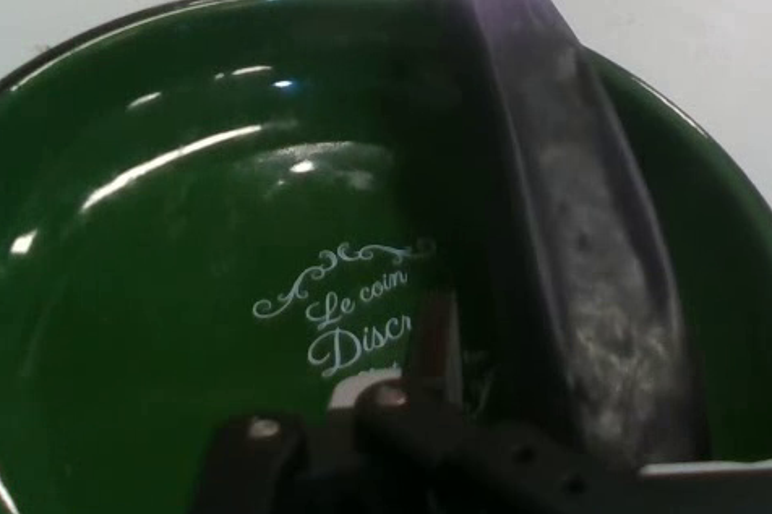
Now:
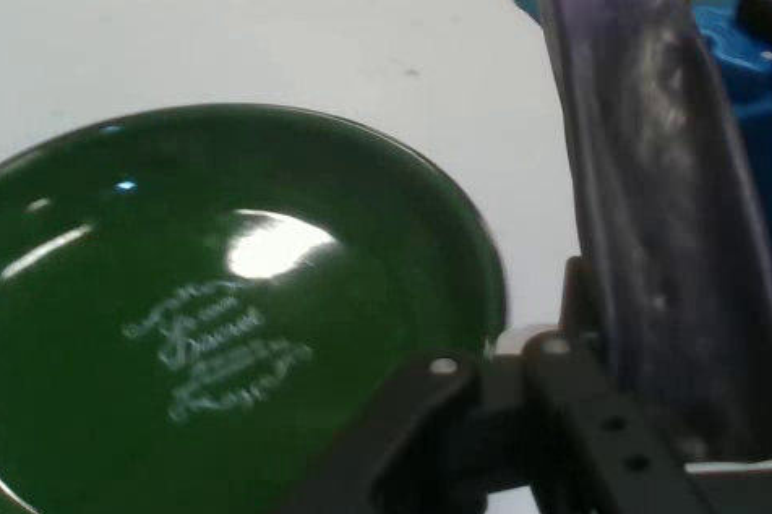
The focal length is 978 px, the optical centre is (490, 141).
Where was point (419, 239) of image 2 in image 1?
[660, 216]
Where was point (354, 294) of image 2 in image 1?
hidden
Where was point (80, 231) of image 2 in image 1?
[183, 150]
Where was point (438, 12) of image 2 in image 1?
out of view
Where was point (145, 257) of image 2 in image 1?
[274, 198]
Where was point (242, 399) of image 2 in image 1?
hidden
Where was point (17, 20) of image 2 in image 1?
out of view
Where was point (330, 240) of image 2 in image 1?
hidden
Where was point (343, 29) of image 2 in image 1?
out of view
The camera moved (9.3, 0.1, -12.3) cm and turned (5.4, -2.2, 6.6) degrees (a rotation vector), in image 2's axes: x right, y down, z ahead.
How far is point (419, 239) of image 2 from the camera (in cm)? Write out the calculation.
Match in image 1: (660, 216)
Lens distortion: small
Corrected for the turn = (660, 216) rotated by (-5.4, 2.2, -6.6) degrees = (714, 288)
Disparity in x = 714 − 419 = 295 px
Pixels from centre = 714 − 490 = 224 px
Depth = (focal length × move right − pixels from centre × move ahead) / disparity = (978 × 9.3 − 224 × (-12.3)) / 295 = (9095.4 − (-2755.2)) / 295 = 11850.6 / 295 = 40.2 cm
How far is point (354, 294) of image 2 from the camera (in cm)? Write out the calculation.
Match in image 1: hidden, so can't triangulate
Estimated depth ≈ 39.1 cm
